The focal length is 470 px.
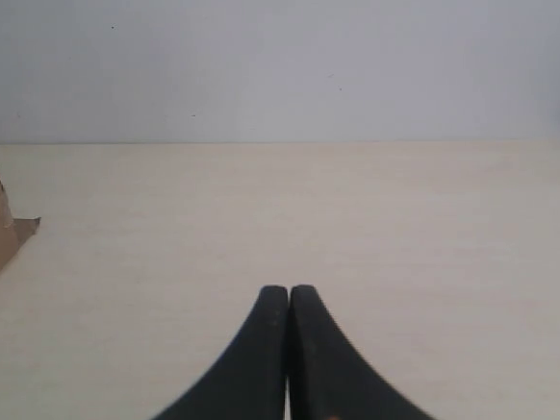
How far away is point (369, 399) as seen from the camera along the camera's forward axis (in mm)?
71

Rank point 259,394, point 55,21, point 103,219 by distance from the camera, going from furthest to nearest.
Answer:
point 55,21
point 103,219
point 259,394

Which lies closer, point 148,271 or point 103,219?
point 148,271

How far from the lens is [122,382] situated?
34.3 cm

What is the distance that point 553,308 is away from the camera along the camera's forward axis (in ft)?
1.320

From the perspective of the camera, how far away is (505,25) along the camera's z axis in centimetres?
60.0

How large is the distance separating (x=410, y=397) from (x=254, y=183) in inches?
12.91

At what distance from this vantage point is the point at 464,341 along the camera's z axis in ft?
1.221

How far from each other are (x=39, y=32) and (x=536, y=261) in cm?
63.1

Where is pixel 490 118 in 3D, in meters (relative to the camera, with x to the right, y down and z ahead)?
(0.302, -0.131, 0.676)

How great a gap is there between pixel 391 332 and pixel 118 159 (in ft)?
1.439

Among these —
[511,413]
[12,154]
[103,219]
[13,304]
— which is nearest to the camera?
[511,413]

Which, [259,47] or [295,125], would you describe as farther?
[295,125]

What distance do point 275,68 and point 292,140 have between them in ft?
0.364

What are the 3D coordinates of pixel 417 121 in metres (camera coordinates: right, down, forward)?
(0.198, -0.128, 0.677)

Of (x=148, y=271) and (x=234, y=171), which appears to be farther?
(x=234, y=171)

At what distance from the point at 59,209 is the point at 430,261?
1.324ft

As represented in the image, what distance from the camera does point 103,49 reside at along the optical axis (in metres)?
0.615

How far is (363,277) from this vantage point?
0.437 meters

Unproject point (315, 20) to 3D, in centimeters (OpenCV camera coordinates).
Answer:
(4.5, -24.1, 59.5)

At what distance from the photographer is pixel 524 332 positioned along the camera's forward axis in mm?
381

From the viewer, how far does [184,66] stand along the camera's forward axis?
2.062ft

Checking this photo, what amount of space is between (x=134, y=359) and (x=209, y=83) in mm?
401
